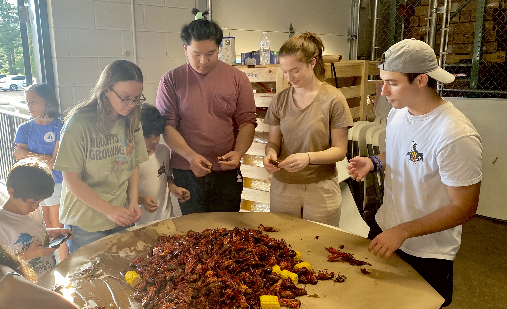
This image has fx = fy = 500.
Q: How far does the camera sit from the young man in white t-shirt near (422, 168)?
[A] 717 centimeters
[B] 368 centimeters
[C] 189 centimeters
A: [C]
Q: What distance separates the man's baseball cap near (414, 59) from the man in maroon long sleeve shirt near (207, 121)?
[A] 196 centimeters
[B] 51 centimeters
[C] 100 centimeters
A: [C]
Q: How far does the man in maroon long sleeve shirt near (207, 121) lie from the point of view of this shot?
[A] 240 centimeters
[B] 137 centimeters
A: [A]
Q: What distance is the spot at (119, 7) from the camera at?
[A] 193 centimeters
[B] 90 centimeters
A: [A]
